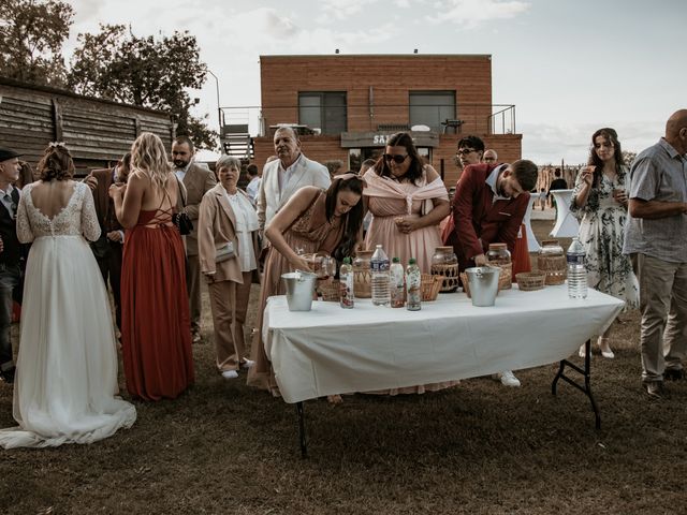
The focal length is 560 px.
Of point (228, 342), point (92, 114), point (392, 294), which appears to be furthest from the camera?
point (92, 114)

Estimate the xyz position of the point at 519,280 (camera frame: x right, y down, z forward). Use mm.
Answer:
(1123, 148, 3607)

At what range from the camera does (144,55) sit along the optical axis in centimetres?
2689

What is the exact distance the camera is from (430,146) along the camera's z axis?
2156cm

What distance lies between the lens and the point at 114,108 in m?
15.0

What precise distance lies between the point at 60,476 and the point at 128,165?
2.41 metres

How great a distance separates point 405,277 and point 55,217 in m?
2.47

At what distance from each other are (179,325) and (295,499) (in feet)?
6.50

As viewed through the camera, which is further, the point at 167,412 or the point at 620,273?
the point at 620,273

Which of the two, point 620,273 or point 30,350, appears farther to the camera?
point 620,273

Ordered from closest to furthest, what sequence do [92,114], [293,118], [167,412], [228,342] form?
[167,412]
[228,342]
[92,114]
[293,118]

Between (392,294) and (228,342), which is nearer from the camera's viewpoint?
(392,294)

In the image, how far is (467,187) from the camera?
3977 mm

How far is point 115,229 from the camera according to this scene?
211 inches

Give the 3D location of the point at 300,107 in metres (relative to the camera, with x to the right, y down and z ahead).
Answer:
(-1.77, -6.10, 22.95)

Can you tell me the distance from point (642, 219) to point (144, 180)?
3581 mm

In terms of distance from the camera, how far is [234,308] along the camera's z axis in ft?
16.0

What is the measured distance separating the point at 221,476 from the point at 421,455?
1.12m

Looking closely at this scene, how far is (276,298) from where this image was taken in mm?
3588

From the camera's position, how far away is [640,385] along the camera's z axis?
421 centimetres

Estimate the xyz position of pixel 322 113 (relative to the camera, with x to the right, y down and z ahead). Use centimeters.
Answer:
(-88, -609, 2380)

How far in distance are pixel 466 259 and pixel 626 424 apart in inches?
58.1

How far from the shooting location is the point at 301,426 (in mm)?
3205
